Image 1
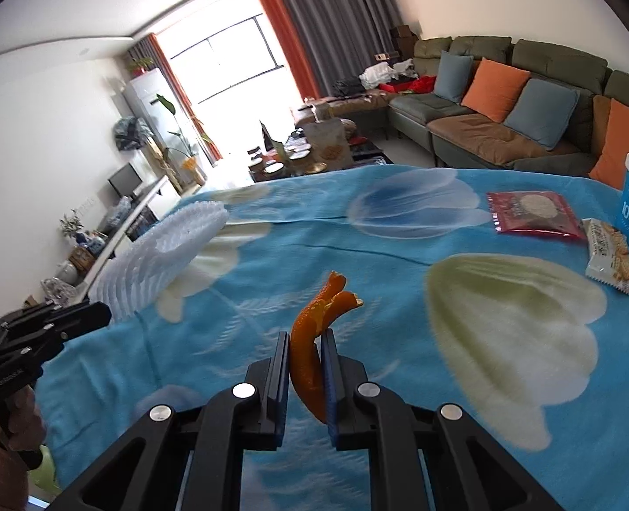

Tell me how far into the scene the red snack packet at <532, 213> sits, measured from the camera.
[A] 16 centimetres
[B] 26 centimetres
[A]

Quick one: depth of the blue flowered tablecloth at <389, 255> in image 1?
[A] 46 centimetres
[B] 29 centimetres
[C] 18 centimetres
[C]

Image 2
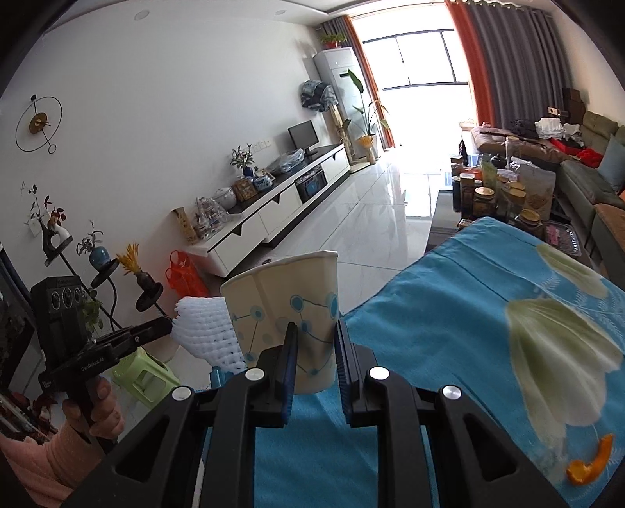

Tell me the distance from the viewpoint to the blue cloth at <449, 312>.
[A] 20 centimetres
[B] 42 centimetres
[A]

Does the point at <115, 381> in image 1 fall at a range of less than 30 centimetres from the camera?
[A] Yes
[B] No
[A]

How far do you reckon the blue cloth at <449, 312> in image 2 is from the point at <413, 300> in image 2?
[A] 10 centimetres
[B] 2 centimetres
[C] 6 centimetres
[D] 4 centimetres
[D]

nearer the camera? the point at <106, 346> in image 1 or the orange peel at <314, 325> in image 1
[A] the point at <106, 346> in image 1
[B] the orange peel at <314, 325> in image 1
[B]

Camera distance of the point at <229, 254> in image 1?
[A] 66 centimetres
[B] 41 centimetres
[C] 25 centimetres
[C]

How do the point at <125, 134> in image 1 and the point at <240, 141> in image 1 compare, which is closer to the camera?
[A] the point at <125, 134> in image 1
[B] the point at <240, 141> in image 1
[A]

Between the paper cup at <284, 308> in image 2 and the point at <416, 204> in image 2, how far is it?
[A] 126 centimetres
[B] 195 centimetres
[B]

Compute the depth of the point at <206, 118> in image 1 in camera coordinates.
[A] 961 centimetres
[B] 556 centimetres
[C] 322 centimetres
[C]

